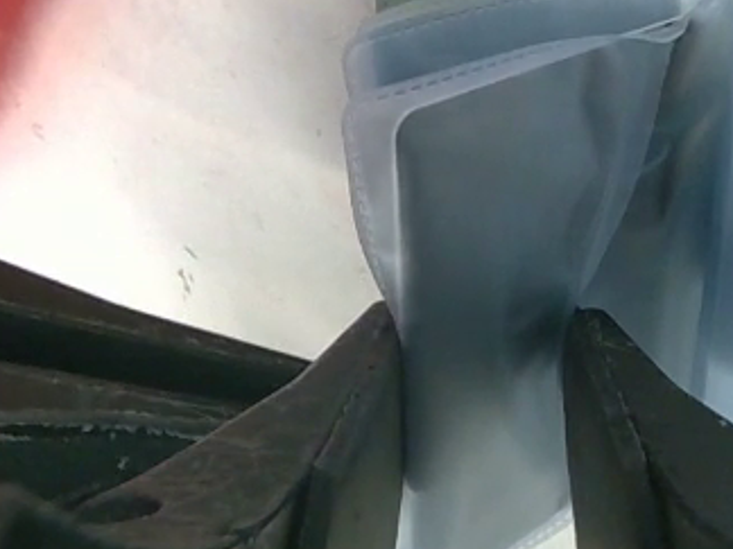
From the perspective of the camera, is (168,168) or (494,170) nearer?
(494,170)

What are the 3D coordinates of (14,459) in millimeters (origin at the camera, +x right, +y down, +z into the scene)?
(-45, 24, 136)

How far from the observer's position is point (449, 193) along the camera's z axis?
0.121 metres

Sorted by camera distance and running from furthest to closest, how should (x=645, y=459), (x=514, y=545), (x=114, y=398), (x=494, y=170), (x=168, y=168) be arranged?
1. (x=168, y=168)
2. (x=514, y=545)
3. (x=114, y=398)
4. (x=494, y=170)
5. (x=645, y=459)

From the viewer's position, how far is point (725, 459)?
8.2 cm

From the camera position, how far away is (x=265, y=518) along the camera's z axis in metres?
0.071

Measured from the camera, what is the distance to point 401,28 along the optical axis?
0.427 feet

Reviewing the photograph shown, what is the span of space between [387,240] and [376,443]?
0.027 metres

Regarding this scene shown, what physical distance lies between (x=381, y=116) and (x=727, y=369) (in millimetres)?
87

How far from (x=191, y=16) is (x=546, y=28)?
135 mm

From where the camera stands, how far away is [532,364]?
14.4 cm

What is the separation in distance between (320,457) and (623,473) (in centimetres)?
2.6

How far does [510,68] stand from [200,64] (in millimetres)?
148

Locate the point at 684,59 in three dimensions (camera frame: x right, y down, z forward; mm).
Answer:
(48, -32, 140)

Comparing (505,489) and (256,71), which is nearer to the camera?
(505,489)

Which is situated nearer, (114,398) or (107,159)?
(114,398)

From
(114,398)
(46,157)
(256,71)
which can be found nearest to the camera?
(114,398)

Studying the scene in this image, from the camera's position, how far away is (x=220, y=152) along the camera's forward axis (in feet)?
0.871

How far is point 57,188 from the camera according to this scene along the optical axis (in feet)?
1.207

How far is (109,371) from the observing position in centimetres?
15.7

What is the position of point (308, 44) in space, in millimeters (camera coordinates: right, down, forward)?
(-12, -50, 214)

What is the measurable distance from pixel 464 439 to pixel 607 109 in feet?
0.171

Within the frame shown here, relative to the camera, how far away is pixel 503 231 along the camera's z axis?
12.8 cm
